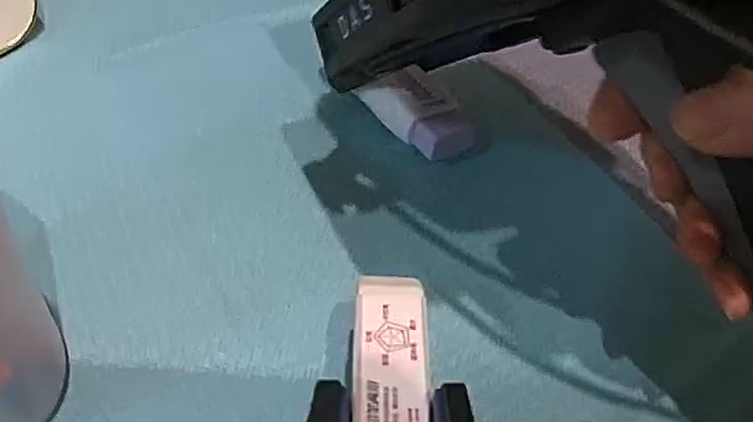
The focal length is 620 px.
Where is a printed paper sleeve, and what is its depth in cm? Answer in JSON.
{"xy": [388, 396], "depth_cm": 12.1}
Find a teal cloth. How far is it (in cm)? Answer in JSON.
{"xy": [194, 153], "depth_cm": 21.3}
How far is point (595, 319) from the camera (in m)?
0.18
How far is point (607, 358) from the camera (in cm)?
17.4
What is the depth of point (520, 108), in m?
0.26
